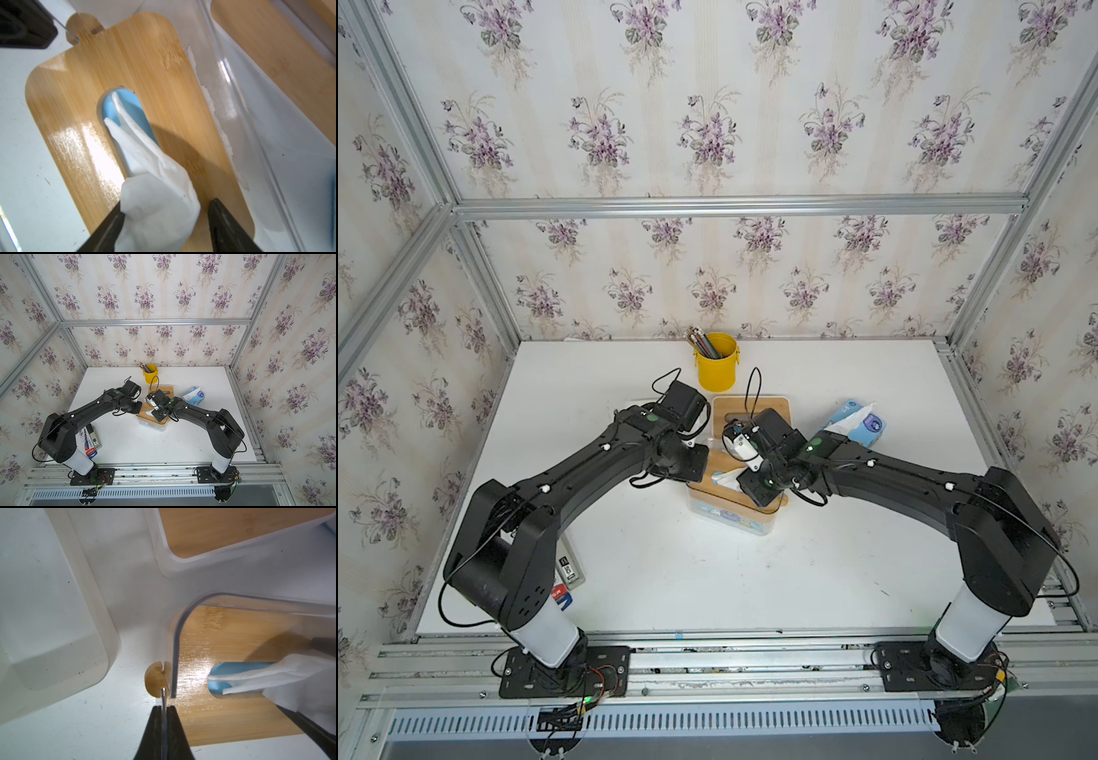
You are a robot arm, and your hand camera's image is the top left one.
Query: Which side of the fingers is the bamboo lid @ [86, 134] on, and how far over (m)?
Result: Left: 0.055m
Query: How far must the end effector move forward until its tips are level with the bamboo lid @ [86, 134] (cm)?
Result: Around 1.9cm
